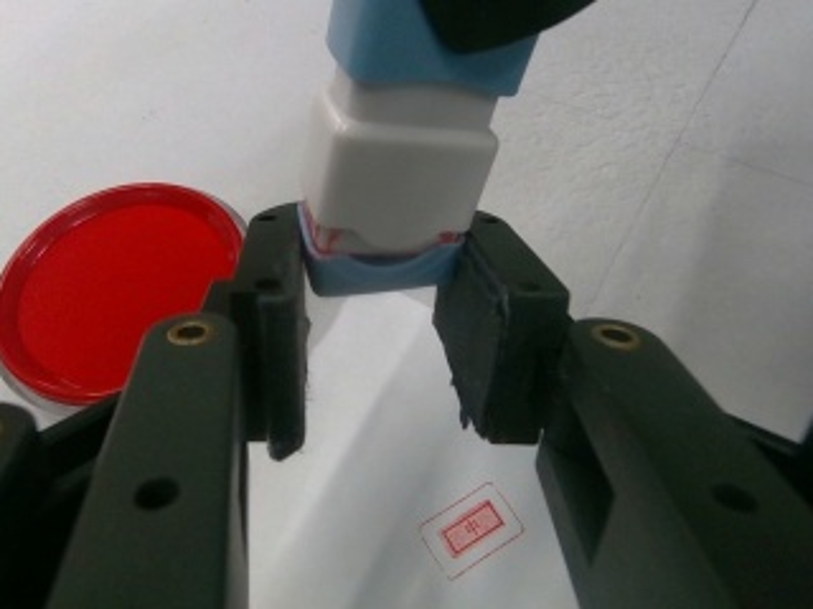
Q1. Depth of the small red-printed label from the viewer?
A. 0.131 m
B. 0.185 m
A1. A

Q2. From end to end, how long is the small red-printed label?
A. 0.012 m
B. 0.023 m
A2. B

